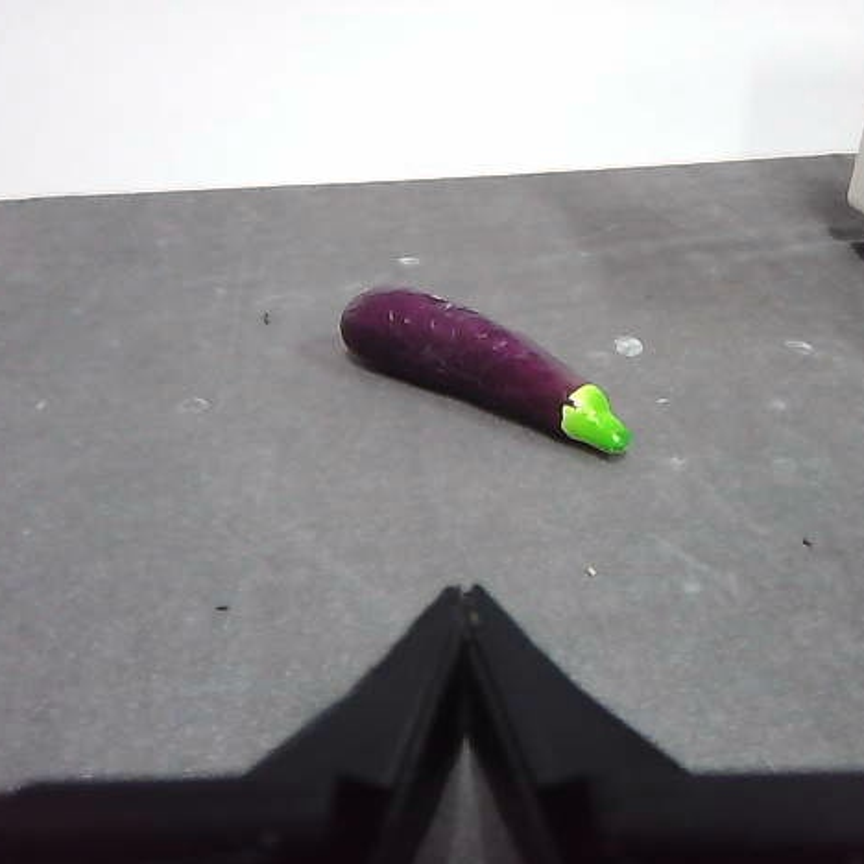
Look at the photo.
The Euclidean distance from the gripper fingertips to the eggplant at column 477, row 360 is twenty-seven centimetres.
